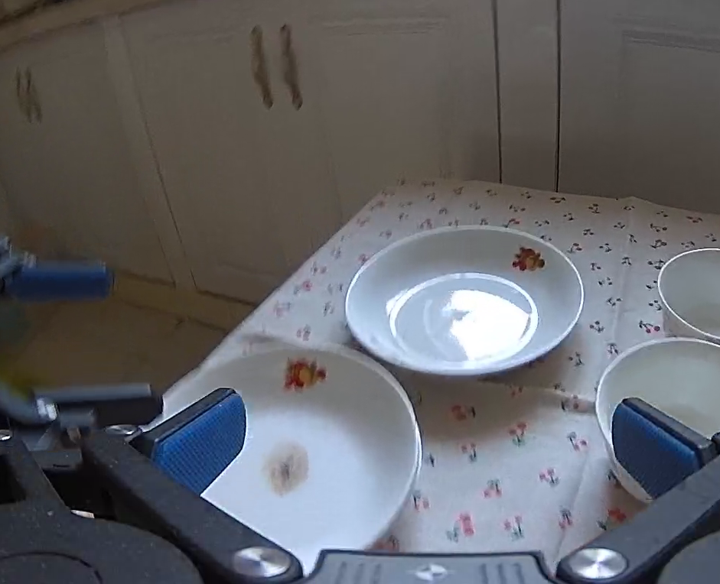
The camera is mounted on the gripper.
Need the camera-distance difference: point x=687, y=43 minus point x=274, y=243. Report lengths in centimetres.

Approximately -55.9 centimetres

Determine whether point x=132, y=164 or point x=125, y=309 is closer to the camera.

Point x=132, y=164

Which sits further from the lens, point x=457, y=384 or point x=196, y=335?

Point x=196, y=335

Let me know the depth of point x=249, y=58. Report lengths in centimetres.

Approximately 90.1 centimetres

